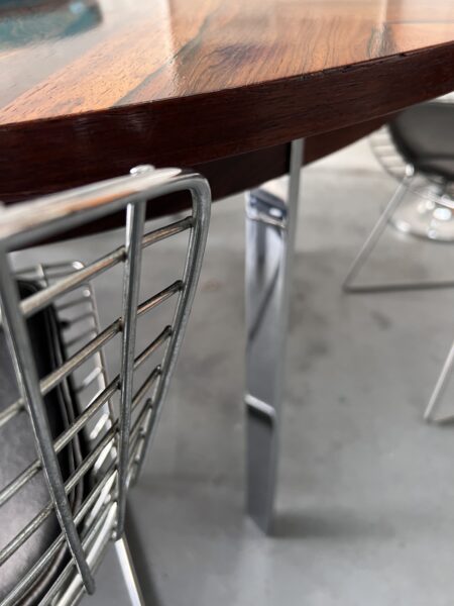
The depth of the chrome wire rod at (128,345) is 799 mm.
